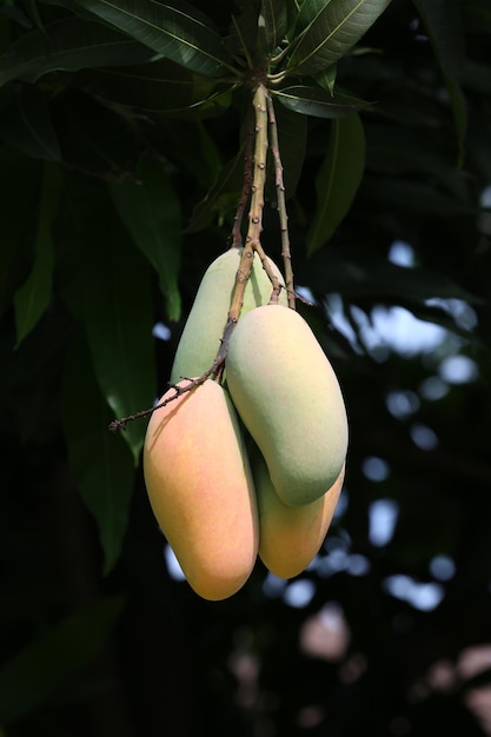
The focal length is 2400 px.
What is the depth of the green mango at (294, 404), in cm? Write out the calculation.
Endpoints: (245, 313), (328, 490)
True size ~ 11.6 cm
Size in the image = sqrt((328 - 245)**2 + (490 - 313)**2) = 195 px
Distance = focal length * true size / size in the image = 2400 * 11.6 / 195 = 142.8 cm
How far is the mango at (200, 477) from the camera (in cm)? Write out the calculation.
Endpoints: (177, 399), (230, 597)
True size ~ 12.2 cm
Size in the image = sqrt((230 - 177)**2 + (597 - 399)**2) = 205 px
Distance = focal length * true size / size in the image = 2400 * 12.2 / 205 = 142.8 cm
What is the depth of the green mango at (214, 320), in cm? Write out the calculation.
Endpoints: (266, 274), (170, 380)
True size ~ 9.0 cm
Size in the image = sqrt((266 - 170)**2 + (380 - 274)**2) = 143 px
Distance = focal length * true size / size in the image = 2400 * 9.0 / 143 = 151.0 cm
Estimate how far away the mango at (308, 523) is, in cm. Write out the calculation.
Endpoints: (257, 454), (288, 579)
True size ~ 7.8 cm
Size in the image = sqrt((288 - 257)**2 + (579 - 454)**2) = 129 px
Distance = focal length * true size / size in the image = 2400 * 7.8 / 129 = 145.1 cm
